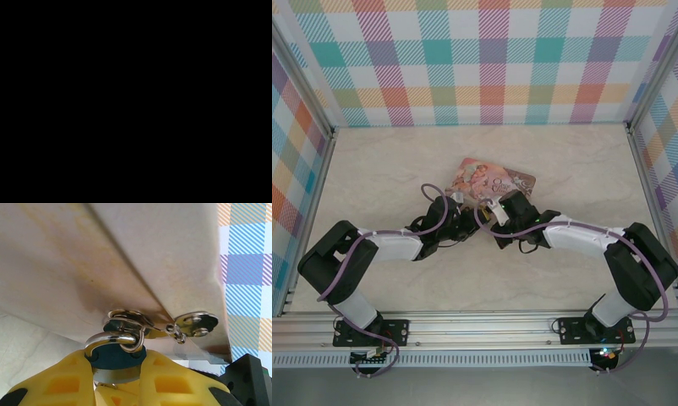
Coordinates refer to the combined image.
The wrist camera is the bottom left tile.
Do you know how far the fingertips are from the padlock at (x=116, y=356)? Looks like 1.2 cm.
